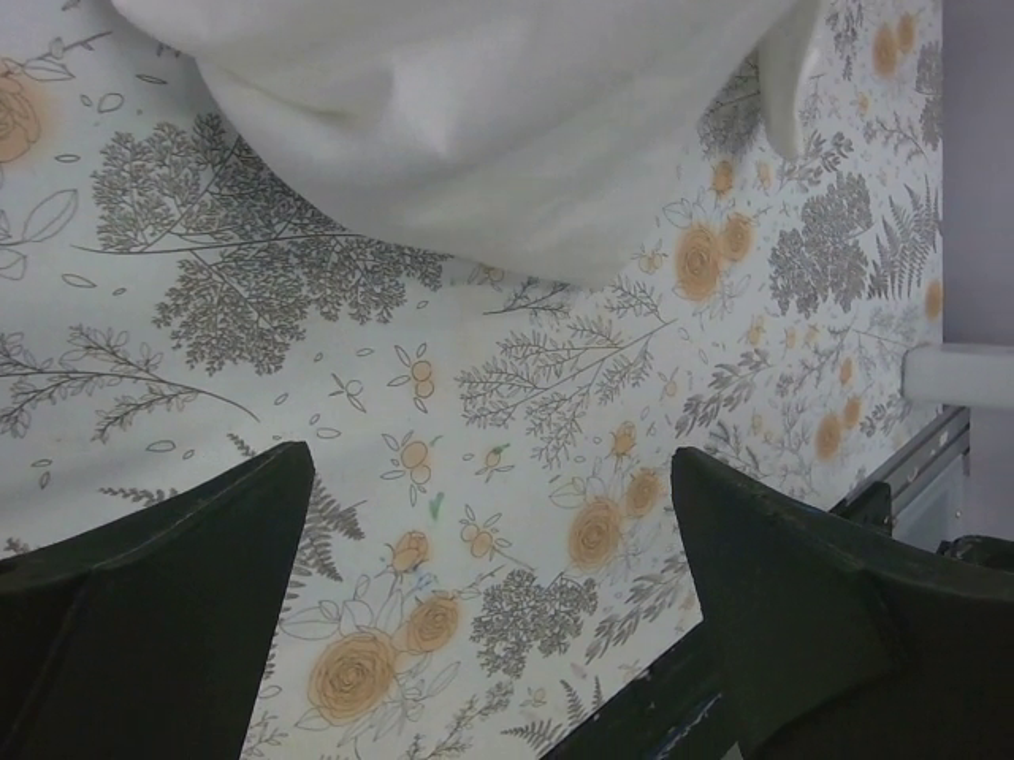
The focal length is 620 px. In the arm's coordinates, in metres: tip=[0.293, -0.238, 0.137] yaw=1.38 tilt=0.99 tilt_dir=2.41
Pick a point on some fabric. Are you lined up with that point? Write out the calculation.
Fabric: pixel (192, 317)
Spot straight below the gripper: (307, 412)
Error right in the image: about -0.041 m
Error up in the image: about 0.036 m
Image right, in the arm's axes = (cos(yaw), sin(yaw)) = (cos(1.38), sin(1.38)) = (0.190, 0.982)
Image up, in the arm's axes = (-sin(yaw), cos(yaw)) = (-0.982, 0.190)
Move = error right * image right + error up * image up = -0.041 * (0.190, 0.982) + 0.036 * (-0.982, 0.190) = (-0.043, -0.033) m
Target = tip + move = (0.293, -0.238) + (-0.043, -0.033) = (0.250, -0.271) m
Length of the move = sqrt((-0.043)^2 + (-0.033)^2) = 0.054 m
Lined up (within 0.02 m)? 0.054 >= 0.02, so no
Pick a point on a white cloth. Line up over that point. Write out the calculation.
White cloth: pixel (498, 133)
Spot straight below the gripper: (307, 412)
Error right in the image: about 0.033 m
Error up in the image: about 0.093 m
Image right, in the arm's axes = (cos(yaw), sin(yaw)) = (cos(1.38), sin(1.38)) = (0.190, 0.982)
Image up, in the arm's axes = (-sin(yaw), cos(yaw)) = (-0.982, 0.190)
Move = error right * image right + error up * image up = 0.033 * (0.190, 0.982) + 0.093 * (-0.982, 0.190) = (-0.085, 0.050) m
Target = tip + move = (0.293, -0.238) + (-0.085, 0.050) = (0.208, -0.188) m
Length of the move = sqrt((-0.085)^2 + 0.050^2) = 0.099 m
Already lined up (within 0.02 m)? 0.099 >= 0.02, so no
